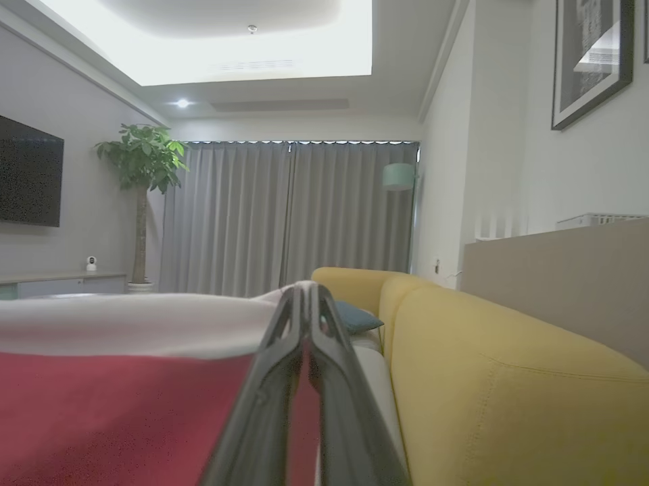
If you measured straight from the point at (178, 122) to the point at (267, 86) with a ruler, what would you get, in metres? Round it.
Approx. 1.5 m
Of the point at (453, 245) and the point at (387, 204), which one is farther from the camera?
The point at (387, 204)
Which is nearest the camera out of the point at (178, 122) and the point at (427, 212)?
The point at (427, 212)
What's the depth to the point at (481, 284), in metres? Round it.
Approx. 1.4 m
